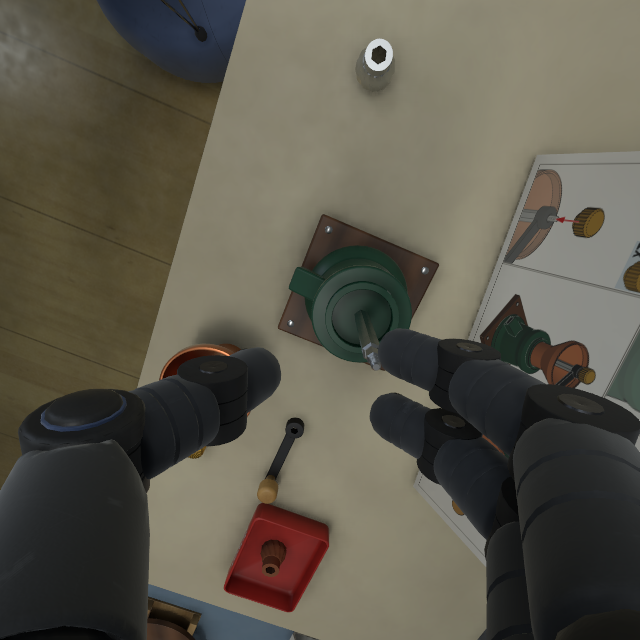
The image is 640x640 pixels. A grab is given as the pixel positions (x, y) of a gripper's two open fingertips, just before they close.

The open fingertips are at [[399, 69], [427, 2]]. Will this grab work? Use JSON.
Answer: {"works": false, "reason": "finger_hits_object"}

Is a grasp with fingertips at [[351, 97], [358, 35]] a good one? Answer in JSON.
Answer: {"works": false, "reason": "slips"}

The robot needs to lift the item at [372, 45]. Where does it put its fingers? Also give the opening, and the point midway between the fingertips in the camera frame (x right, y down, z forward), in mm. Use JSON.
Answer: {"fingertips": [[334, 74], [417, 61]], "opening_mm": 79, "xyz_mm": [53, -241, 329]}

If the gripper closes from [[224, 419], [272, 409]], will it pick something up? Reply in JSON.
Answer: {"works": false, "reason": "misses"}

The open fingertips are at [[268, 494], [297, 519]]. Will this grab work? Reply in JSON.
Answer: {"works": false, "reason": "finger_hits_object"}

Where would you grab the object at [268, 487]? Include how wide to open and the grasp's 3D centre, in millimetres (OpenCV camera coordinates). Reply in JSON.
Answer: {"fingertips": [[250, 471], [289, 488]], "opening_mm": 58, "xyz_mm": [-68, 216, 467]}

